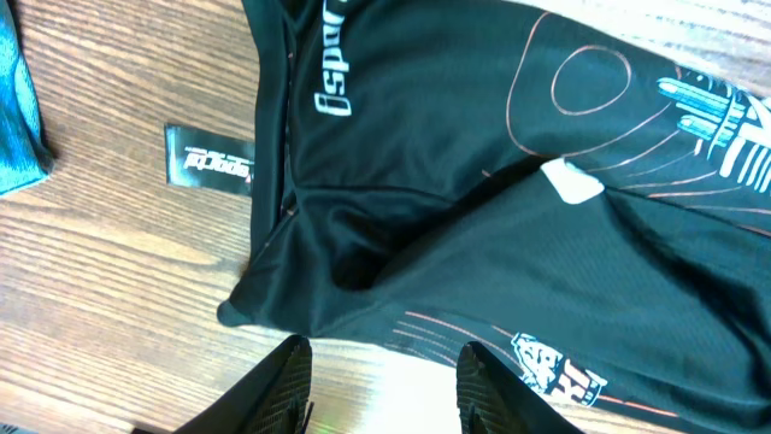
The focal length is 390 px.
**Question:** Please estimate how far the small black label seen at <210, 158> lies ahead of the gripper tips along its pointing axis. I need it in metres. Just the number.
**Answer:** 0.112

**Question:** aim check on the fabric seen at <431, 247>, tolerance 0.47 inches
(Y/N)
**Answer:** N

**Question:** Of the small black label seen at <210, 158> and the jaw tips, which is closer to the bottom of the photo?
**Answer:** the jaw tips

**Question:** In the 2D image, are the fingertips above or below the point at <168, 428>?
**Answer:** above

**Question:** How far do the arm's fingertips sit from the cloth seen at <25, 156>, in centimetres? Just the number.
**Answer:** 19.7

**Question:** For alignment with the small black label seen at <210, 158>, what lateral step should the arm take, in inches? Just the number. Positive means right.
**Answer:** -3.4

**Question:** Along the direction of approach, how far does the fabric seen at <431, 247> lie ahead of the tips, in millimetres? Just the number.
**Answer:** 84

